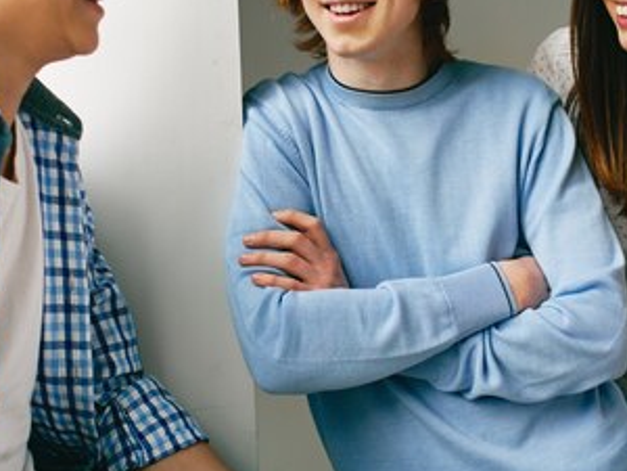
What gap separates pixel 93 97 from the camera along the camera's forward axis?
1800 millimetres

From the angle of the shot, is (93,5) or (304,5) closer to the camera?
(93,5)

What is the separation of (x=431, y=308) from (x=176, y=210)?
39cm

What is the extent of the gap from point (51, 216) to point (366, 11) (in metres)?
0.48

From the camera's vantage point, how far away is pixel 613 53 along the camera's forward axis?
193 cm

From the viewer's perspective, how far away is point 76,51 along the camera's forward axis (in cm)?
144

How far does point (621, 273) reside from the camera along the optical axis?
1.72m

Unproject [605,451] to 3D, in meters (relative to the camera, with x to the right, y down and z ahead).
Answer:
(0.38, 0.28, 1.71)

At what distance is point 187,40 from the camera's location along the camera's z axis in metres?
1.78

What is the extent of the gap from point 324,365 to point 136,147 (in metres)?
0.42

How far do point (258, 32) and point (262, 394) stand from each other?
79 cm

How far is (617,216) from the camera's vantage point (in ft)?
6.21

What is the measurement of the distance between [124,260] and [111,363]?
0.18 metres

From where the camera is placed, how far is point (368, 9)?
1718 mm

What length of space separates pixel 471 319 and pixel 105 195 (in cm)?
53

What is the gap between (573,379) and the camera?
166 cm

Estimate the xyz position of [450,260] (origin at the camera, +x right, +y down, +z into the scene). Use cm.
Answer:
(18, 3, 173)

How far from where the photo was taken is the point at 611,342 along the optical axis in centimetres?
166

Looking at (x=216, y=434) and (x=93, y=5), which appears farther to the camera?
(x=216, y=434)

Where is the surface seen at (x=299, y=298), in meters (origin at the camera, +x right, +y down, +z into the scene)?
(-0.02, 0.08, 1.63)
